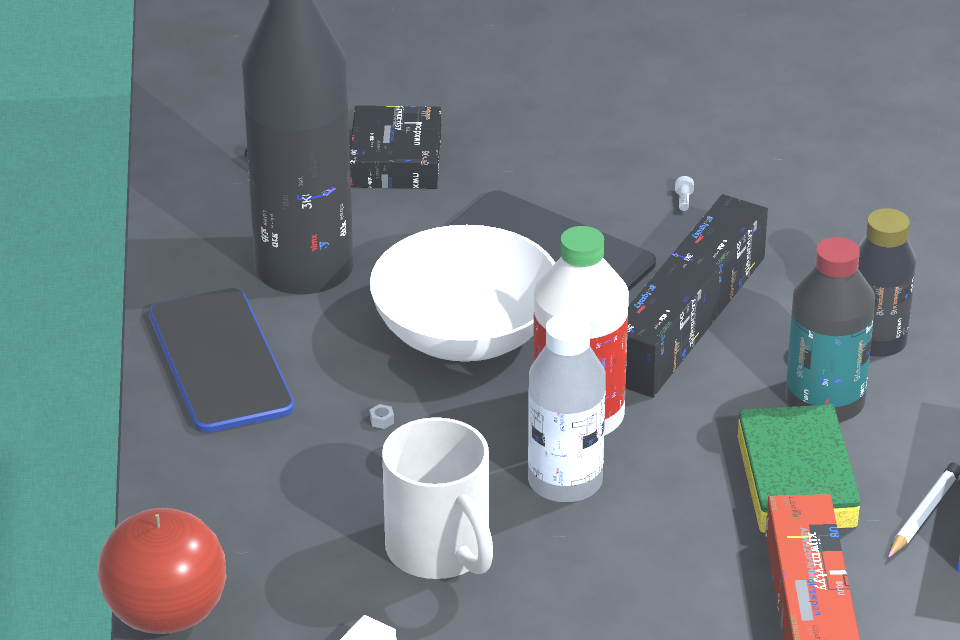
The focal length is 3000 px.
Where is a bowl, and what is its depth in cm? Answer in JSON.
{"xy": [460, 290], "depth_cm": 226.6}
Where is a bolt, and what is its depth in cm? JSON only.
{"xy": [684, 191], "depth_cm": 235.8}
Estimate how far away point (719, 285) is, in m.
2.231
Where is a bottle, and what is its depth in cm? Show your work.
Location: (888, 278)
Edge pixels: (868, 282), (913, 282)
Apparent size = 913 - 868 = 45 px
Real size ≈ 3.4 cm
Distance = focal length × real size / apparent size = 3000 × 3.4 / 45 = 226.7 cm
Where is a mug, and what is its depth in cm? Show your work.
Location: (437, 499)
Edge pixels: (433, 418), (440, 578)
Apparent size = √((440 - 433)² + (578 - 418)²) = 160 px
Real size ≈ 10.8 cm
Distance = focal length × real size / apparent size = 3000 × 10.8 / 160 = 202.5 cm
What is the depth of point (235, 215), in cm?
235.5
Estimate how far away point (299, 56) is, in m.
2.154
